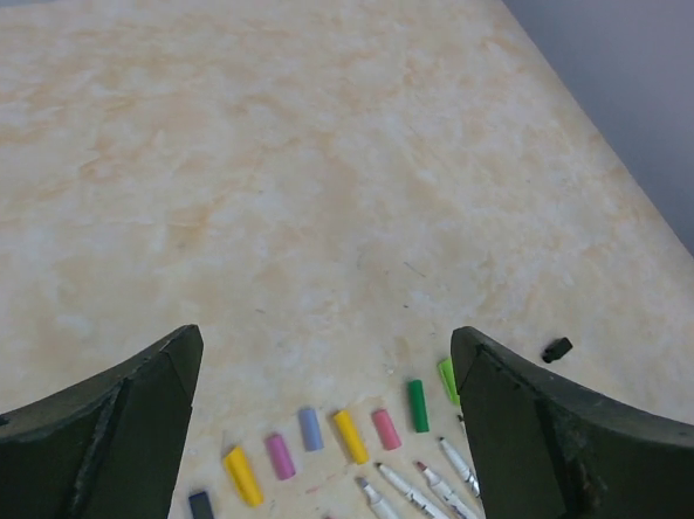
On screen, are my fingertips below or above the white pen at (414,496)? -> above
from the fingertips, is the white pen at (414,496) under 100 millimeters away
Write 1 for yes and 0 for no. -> 0
